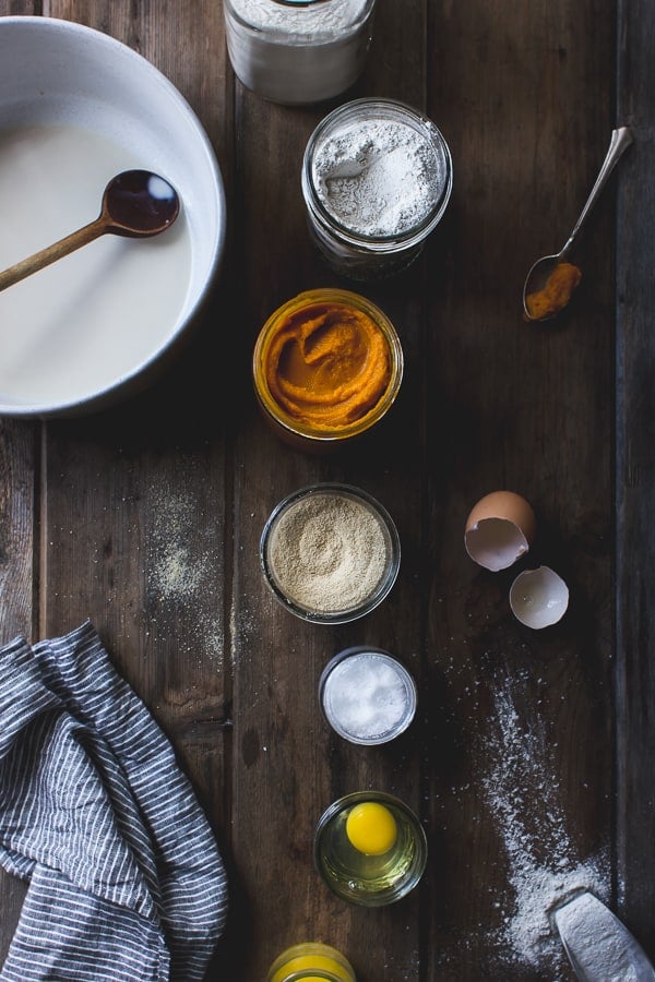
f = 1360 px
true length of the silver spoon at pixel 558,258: 133 millimeters.
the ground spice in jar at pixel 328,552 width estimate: 73 millimeters.
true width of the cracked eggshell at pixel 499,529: 42 millimeters.
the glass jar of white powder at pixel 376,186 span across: 86 millimeters.
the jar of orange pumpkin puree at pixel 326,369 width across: 88 millimeters.
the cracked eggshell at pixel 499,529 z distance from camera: 825 millimeters.
